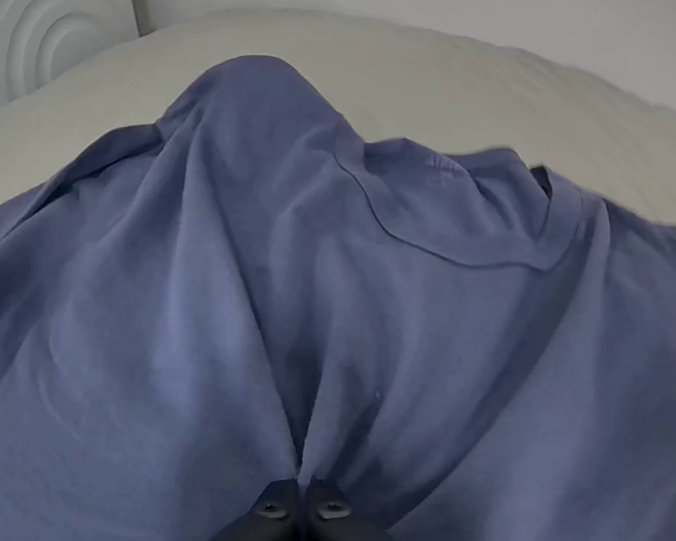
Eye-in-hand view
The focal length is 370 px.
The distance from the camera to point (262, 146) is 20 centimetres.
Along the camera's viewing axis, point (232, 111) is 20 centimetres out.
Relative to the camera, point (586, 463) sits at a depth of 11 centimetres.
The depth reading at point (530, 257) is 18 centimetres.
